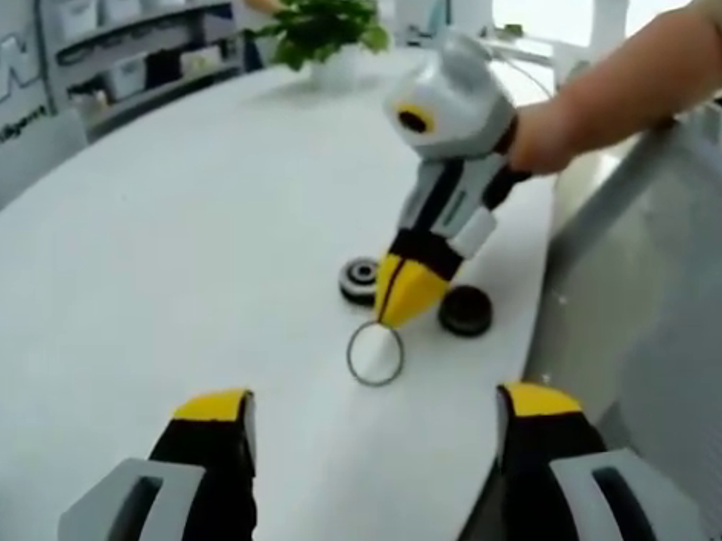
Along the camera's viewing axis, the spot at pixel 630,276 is 21.4 cm out.
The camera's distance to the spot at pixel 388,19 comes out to 338.3 cm.
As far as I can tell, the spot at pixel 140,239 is 34.5 cm from the camera.
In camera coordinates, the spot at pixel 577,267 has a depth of 29.0 cm.
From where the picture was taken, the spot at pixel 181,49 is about 191.0 cm away.
